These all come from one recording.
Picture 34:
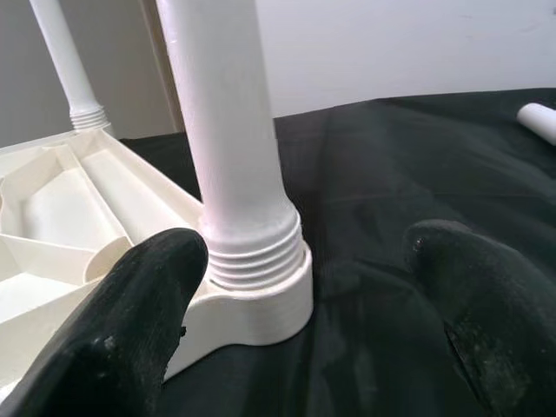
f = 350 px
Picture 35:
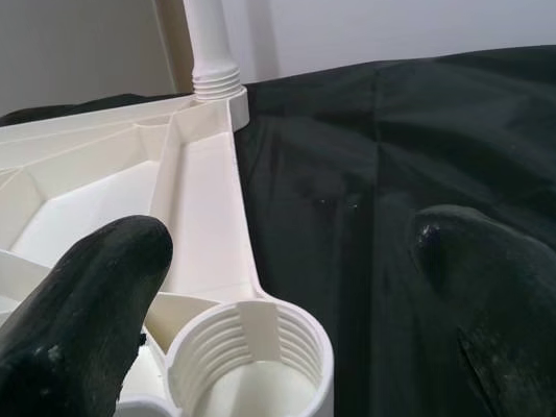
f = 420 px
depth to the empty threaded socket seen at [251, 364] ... 5.7 in
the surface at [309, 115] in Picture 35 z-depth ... 14.8 in
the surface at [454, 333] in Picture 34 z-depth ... 3.1 in
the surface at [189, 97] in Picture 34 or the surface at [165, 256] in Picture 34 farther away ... the surface at [189, 97] in Picture 34
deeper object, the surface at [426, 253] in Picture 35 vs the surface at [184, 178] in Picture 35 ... the surface at [184, 178] in Picture 35
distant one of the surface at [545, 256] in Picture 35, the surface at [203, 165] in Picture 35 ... the surface at [203, 165] in Picture 35
